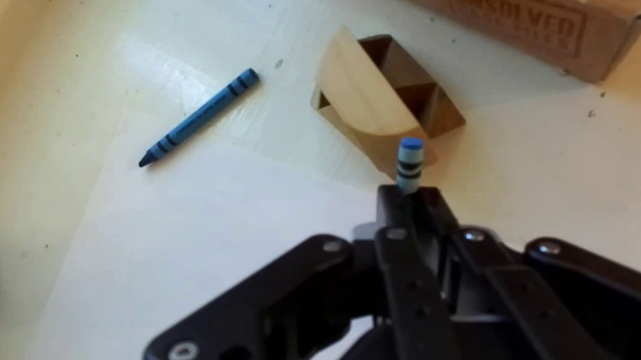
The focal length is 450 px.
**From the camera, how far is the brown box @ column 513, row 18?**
The depth of the brown box @ column 513, row 18 is 175 mm.

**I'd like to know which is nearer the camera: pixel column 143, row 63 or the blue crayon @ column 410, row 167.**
Looking at pixel column 143, row 63 and the blue crayon @ column 410, row 167, the camera sits closer to the blue crayon @ column 410, row 167.

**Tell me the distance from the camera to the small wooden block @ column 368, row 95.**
The distance from the camera to the small wooden block @ column 368, row 95 comes out to 176 mm.

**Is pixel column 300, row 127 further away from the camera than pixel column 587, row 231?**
yes

